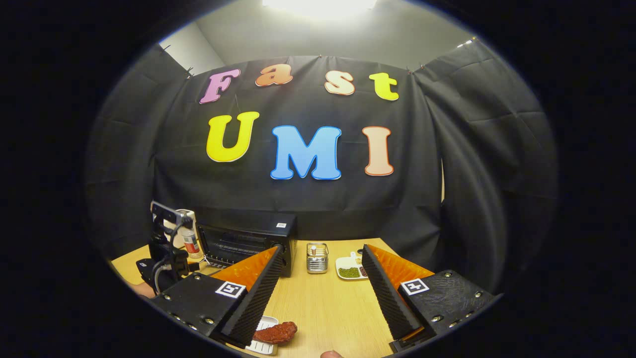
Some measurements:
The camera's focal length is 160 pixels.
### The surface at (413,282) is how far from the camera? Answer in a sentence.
The camera sees the surface at (413,282) at a depth of 6.4 cm.

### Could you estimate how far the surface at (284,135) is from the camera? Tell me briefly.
The depth of the surface at (284,135) is 75.5 cm.

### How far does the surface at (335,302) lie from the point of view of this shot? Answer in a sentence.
The camera is separated from the surface at (335,302) by 30.3 cm.

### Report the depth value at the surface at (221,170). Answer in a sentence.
The picture puts the surface at (221,170) at a depth of 73.8 cm.

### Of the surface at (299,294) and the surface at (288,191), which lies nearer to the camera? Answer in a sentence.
Comparing how far the surface at (299,294) and the surface at (288,191) are from the camera, the nearer is the surface at (299,294).

